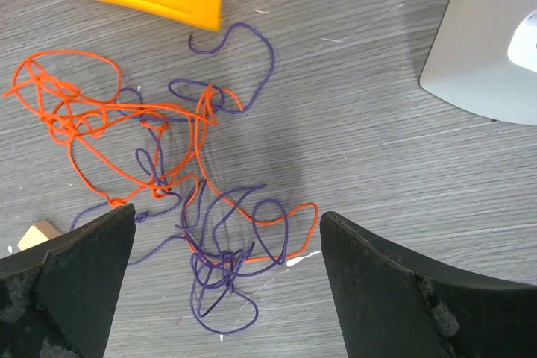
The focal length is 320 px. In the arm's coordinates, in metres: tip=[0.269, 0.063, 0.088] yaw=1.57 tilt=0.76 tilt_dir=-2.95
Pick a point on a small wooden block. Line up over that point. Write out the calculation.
Small wooden block: at (42, 231)
Going straight down, the gripper lands at: (246, 189)
Offset right in the picture ≈ -0.153 m
Offset up in the picture ≈ -0.036 m
Picture right, in the arm's axes = (cos(yaw), sin(yaw)) = (cos(1.57), sin(1.57)) = (0.001, 1.000)
Picture up, in the arm's axes = (-sin(yaw), cos(yaw)) = (-1.000, 0.001)
Move = offset right × picture right + offset up × picture up = -0.153 × (0.001, 1.000) + (-0.036) × (-1.000, 0.001) = (0.036, -0.153) m
Target = tip + move = (0.269, 0.063) + (0.036, -0.153) = (0.305, -0.090) m
Length of the move = √(0.036² + (-0.153)²) = 0.157 m
Already lined up (within 0.02 m)? 0.157 ≥ 0.02, so no
